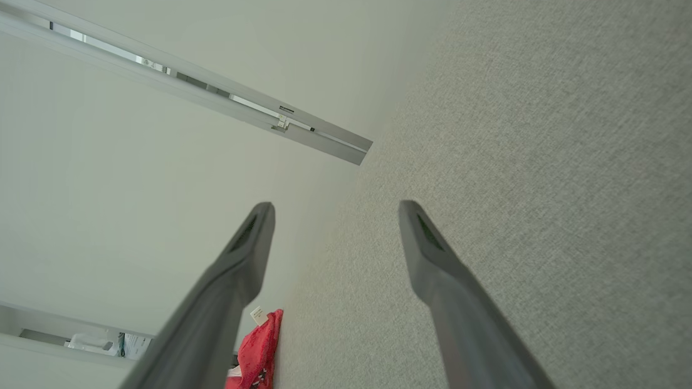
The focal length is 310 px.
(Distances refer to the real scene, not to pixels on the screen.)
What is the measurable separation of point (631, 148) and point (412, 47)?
0.60 m

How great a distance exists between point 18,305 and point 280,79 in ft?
4.23

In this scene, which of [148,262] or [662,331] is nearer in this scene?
[662,331]

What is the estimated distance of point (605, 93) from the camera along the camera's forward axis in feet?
0.56

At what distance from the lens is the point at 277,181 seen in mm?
831

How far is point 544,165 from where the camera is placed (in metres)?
0.19

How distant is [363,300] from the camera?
0.32m

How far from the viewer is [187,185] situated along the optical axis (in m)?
0.82

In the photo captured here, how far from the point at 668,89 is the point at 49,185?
3.786ft

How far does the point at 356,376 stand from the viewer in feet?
0.96

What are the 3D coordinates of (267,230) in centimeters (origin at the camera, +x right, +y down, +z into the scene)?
(-2.5, 1.2, 9.9)

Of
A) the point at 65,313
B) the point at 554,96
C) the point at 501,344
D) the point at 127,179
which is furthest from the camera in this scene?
the point at 65,313

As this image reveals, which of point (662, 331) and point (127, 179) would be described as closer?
point (662, 331)

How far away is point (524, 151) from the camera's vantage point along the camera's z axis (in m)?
0.20

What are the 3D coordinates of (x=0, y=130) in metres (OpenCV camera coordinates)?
(-0.873, -0.161, 0.692)

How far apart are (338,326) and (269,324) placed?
0.28m

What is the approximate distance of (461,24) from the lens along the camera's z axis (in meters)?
0.34

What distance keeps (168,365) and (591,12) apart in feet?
0.88

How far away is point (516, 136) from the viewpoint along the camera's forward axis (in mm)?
214

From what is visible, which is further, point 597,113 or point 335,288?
point 335,288

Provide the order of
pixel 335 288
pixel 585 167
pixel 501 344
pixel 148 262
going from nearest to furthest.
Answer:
pixel 501 344 < pixel 585 167 < pixel 335 288 < pixel 148 262

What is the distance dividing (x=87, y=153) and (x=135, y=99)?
0.708ft

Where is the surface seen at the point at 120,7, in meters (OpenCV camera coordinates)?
(-0.461, -0.385, 0.581)
